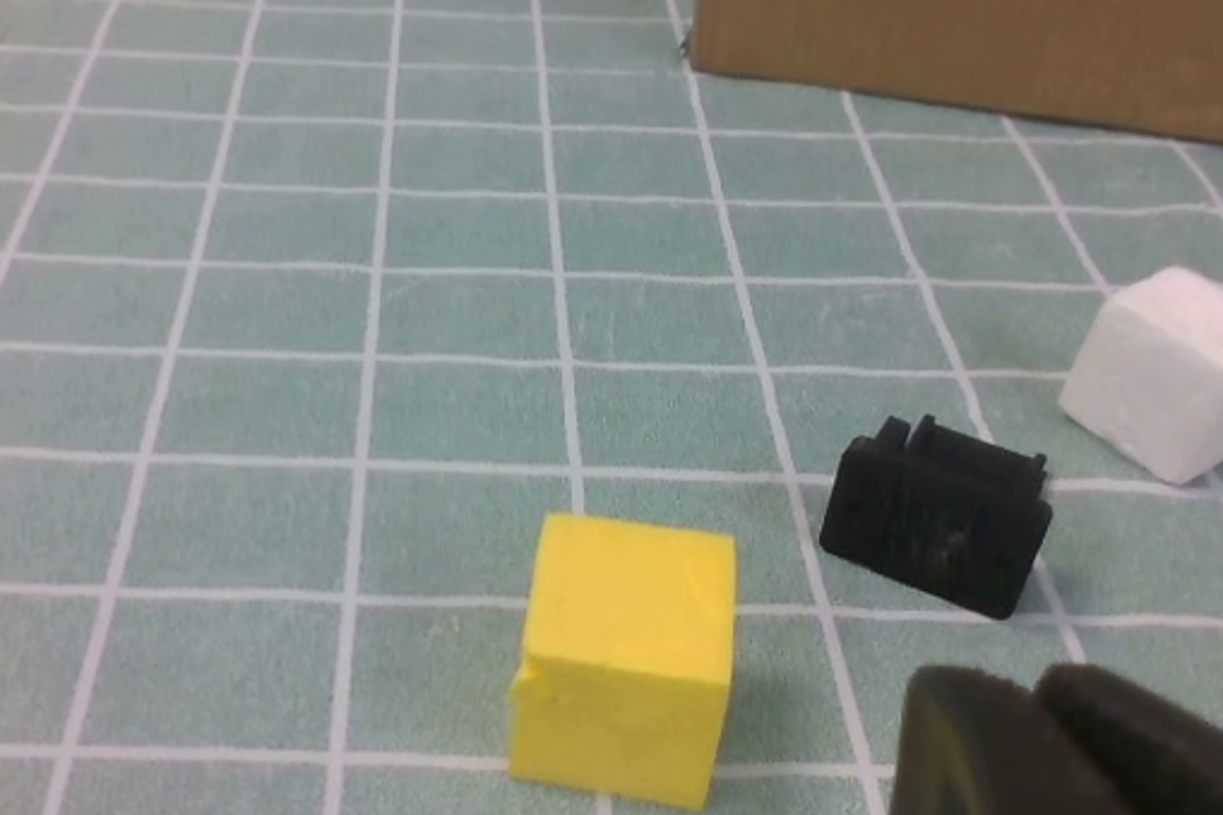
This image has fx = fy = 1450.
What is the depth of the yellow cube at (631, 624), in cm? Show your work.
Real size ≈ 4.8 cm
Opposite edges: (602, 791), (649, 526)
Apparent size = sqrt((649 - 602)^2 + (791 - 526)^2) = 269 px
Depth = focal length * real size / apparent size = 1450 * 4.8 / 269 = 25.9 cm
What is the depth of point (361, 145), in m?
0.437
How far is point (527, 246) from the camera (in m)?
0.398
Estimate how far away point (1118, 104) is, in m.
0.448
